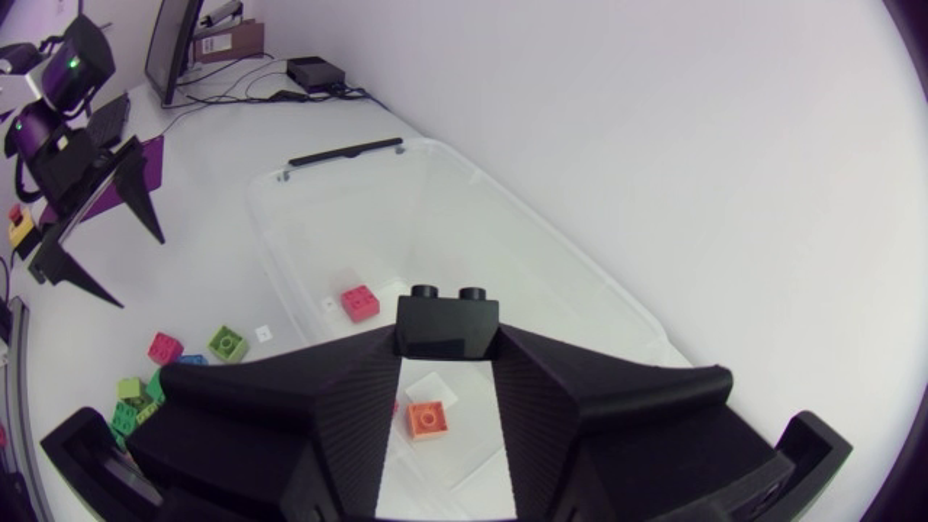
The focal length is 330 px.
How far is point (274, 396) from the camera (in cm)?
3.7
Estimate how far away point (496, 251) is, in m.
0.284
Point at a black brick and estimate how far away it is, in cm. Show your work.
Location: (448, 315)
Endpoints: (397, 320), (498, 326)
Size in pixels = √((498 - 397)² + (326 - 320)²) = 101 px
True size ≈ 3.1 cm
Distance from the camera = focal length × true size / size in pixels = 330 × 3.1 / 101 = 10.1 cm
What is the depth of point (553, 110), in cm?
48.8
